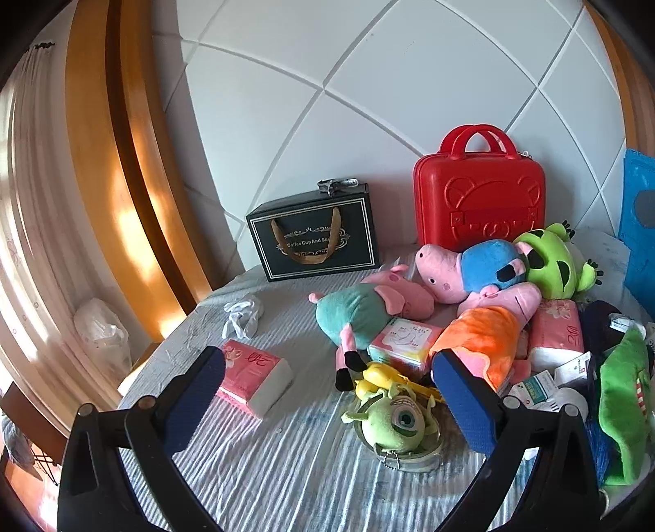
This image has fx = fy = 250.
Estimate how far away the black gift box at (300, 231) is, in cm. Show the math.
Real size ≈ 28.2 cm
Edges: (252, 240), (373, 220)
Size in pixels = √((373 − 252)² + (240 − 220)²) = 123 px
Depth = focal length × real size ÷ size in pixels = 250 × 28.2 ÷ 123 = 57.3 cm
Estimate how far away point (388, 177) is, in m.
0.570
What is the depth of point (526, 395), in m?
0.193
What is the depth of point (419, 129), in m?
0.495
